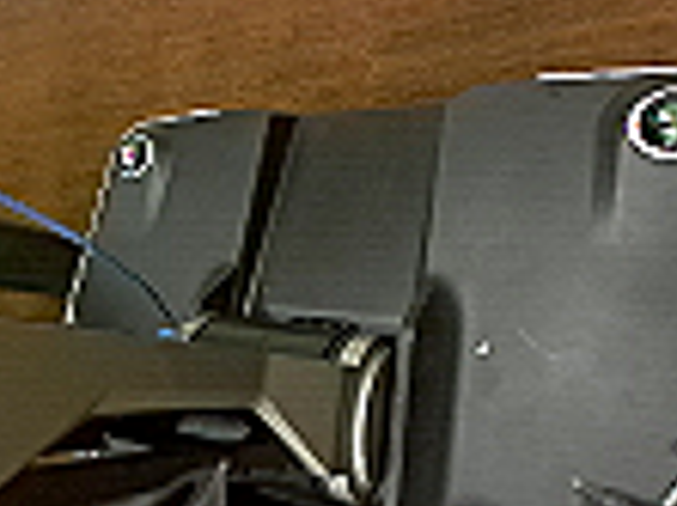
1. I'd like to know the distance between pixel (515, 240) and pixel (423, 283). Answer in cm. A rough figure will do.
8
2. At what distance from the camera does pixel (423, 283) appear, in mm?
463
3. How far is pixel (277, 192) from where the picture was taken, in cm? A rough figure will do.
60
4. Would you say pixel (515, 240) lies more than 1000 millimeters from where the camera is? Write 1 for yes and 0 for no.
0
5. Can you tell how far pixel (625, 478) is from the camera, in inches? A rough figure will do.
15
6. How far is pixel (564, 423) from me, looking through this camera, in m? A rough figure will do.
0.40
